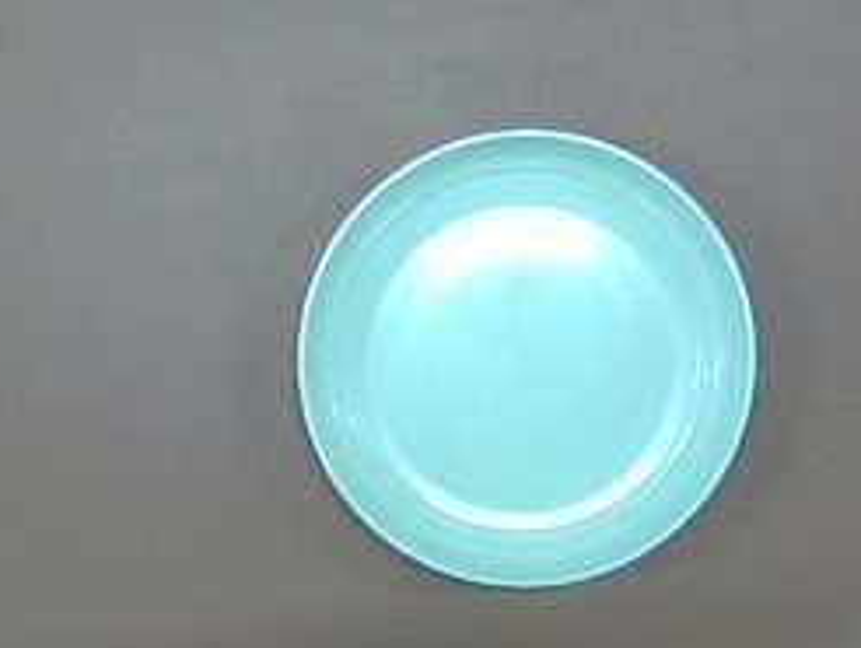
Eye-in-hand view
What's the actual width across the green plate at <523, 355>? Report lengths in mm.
I'd say 196 mm.
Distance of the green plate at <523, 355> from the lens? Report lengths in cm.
60.3 cm.
